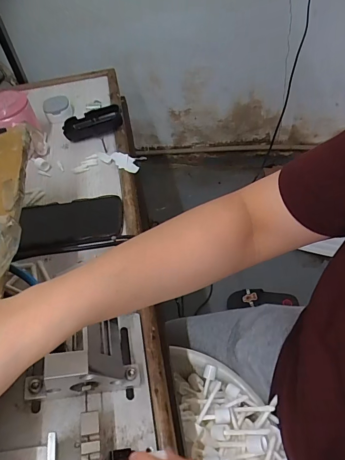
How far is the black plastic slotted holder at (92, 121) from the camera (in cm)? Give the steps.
Edges: (63, 133), (121, 116)
Real size ≈ 11.6 cm
Size in pixels = √((121 − 63)² + (133 − 116)²) = 60 px
Focal length ≈ 340 px
Distance = focal length × real size ÷ size in pixels = 340 × 11.6 ÷ 60 = 65.7 cm
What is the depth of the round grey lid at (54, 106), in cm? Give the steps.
Edges: (42, 105), (68, 105)
Real size ≈ 5.4 cm
Size in pixels = 68 − 42 = 26 px
Distance = focal length × real size ÷ size in pixels = 340 × 5.4 ÷ 26 = 70.6 cm
